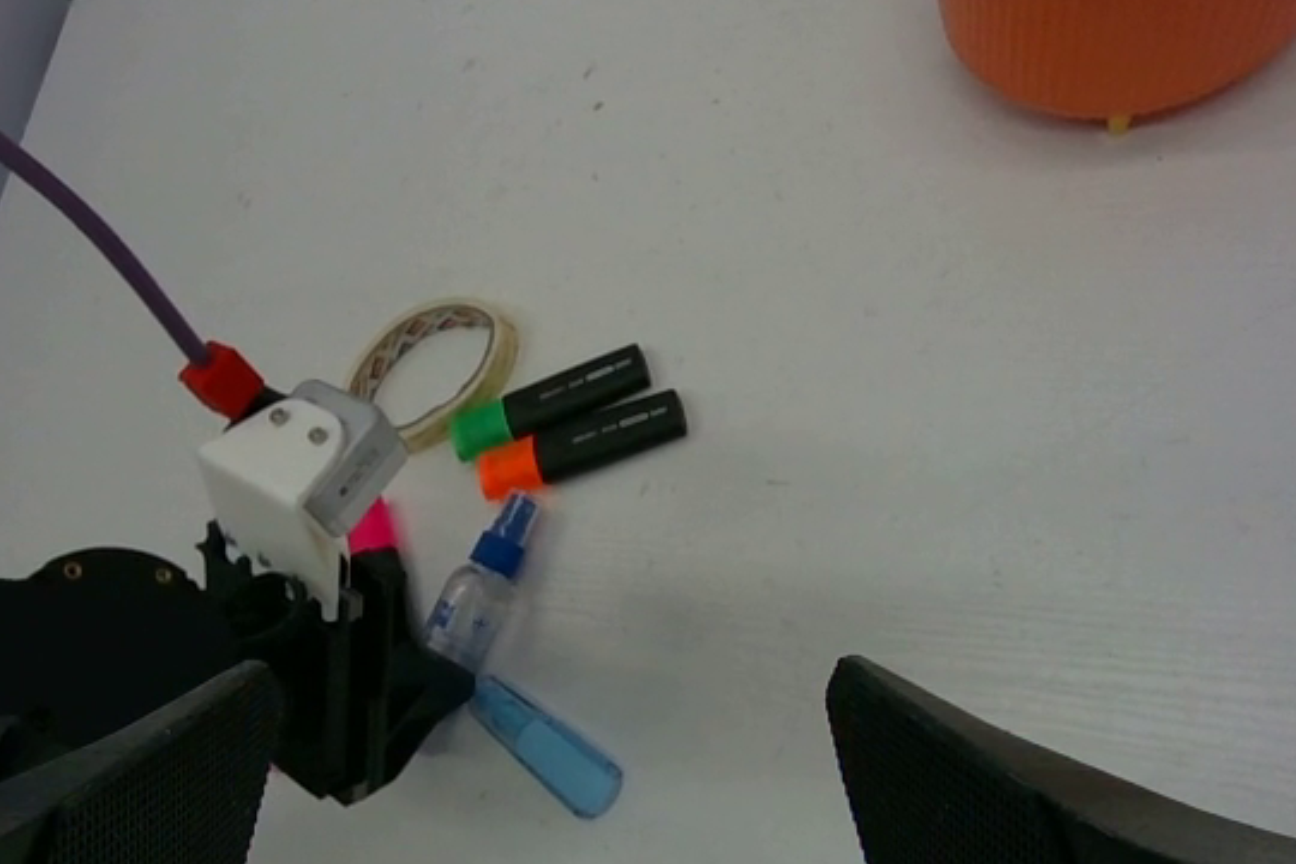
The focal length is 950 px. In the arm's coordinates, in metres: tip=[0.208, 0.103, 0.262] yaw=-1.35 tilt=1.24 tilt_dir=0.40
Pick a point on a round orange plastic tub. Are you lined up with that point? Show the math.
Round orange plastic tub: at (1074, 37)
Spot straight below the gripper: (861, 767)
Error right in the picture ≈ 0.110 m
Error up in the picture ≈ 0.245 m
Picture right, in the arm's axes = (cos(yaw), sin(yaw)) = (cos(-1.35), sin(-1.35)) = (0.219, -0.976)
Picture up, in the arm's axes = (-sin(yaw), cos(yaw)) = (0.976, 0.219)
Move = error right × picture right + error up × picture up = 0.110 × (0.219, -0.976) + 0.245 × (0.976, 0.219) = (0.263, -0.054) m
Goal = tip + move = (0.208, 0.103) + (0.263, -0.054) = (0.471, 0.049) m
Length of the move = √(0.263² + (-0.054)²) = 0.268 m
Lined up (within 0.02 m)? 0.268 ≥ 0.02, so no
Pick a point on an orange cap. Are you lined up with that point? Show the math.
Orange cap: at (507, 469)
Spot straight below the gripper: (861, 767)
Error right in the picture ≈ -0.152 m
Error up in the picture ≈ 0.146 m
Picture right, in the arm's axes = (cos(yaw), sin(yaw)) = (cos(-1.35), sin(-1.35)) = (0.219, -0.976)
Picture up, in the arm's axes = (-sin(yaw), cos(yaw)) = (0.976, 0.219)
Move = error right × picture right + error up × picture up = -0.152 × (0.219, -0.976) + 0.146 × (0.976, 0.219) = (0.109, 0.180) m
Goal = tip + move = (0.208, 0.103) + (0.109, 0.180) = (0.317, 0.283) m
Length of the move = √(0.109² + 0.180²) = 0.210 m
Lined up (within 0.02 m)? 0.210 ≥ 0.02, so no
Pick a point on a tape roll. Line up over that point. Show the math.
Tape roll: at (428, 320)
Spot straight below the gripper: (861, 767)
Error right in the picture ≈ -0.209 m
Error up in the picture ≈ 0.248 m
Picture right, in the arm's axes = (cos(yaw), sin(yaw)) = (cos(-1.35), sin(-1.35)) = (0.219, -0.976)
Picture up, in the arm's axes = (-sin(yaw), cos(yaw)) = (0.976, 0.219)
Move = error right × picture right + error up × picture up = -0.209 × (0.219, -0.976) + 0.248 × (0.976, 0.219) = (0.196, 0.258) m
Goal = tip + move = (0.208, 0.103) + (0.196, 0.258) = (0.404, 0.361) m
Length of the move = √(0.196² + 0.258²) = 0.324 m
Lined up before moving (within 0.02 m)? 0.324 ≥ 0.02, so no
